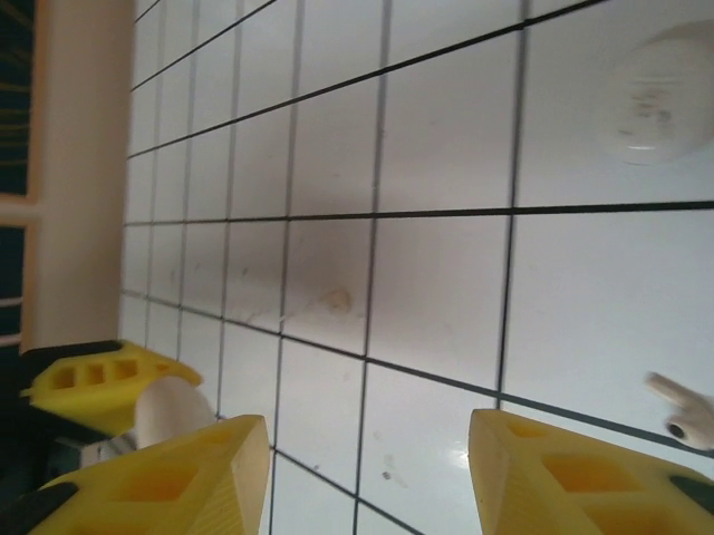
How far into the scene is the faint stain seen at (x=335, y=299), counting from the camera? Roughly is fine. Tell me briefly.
Somewhere near 33 cm.
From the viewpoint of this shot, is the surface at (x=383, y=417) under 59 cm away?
yes
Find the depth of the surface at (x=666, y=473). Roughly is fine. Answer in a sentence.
I'd estimate 6 cm.
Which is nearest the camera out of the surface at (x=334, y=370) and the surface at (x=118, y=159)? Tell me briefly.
The surface at (x=334, y=370), by the look of it.
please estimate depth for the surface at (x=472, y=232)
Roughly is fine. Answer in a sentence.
It's about 25 cm away.
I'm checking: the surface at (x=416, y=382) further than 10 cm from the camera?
yes
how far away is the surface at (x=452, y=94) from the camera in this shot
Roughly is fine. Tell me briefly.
Maybe 26 cm.
